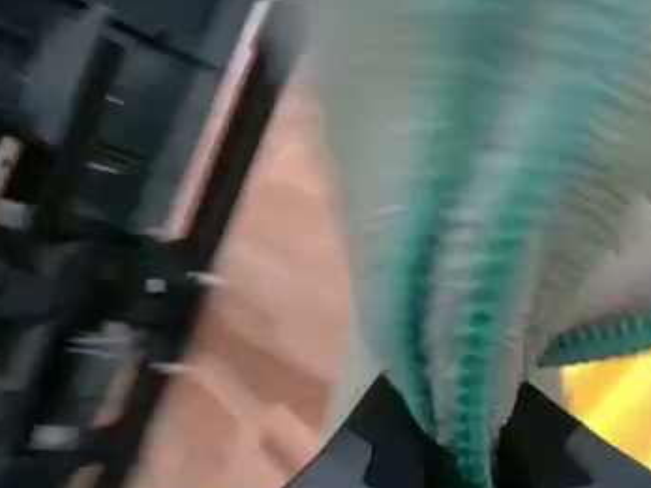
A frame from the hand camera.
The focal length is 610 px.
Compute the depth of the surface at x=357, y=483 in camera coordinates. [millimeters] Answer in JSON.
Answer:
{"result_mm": 60}
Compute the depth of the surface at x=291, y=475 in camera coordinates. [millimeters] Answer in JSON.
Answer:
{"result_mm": 479}
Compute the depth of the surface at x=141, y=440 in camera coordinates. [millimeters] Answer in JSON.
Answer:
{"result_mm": 717}
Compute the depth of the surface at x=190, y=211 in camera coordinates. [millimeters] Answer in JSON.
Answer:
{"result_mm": 780}
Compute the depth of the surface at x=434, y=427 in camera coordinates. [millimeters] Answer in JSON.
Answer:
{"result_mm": 73}
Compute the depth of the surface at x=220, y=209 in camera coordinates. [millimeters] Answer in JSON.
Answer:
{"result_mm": 731}
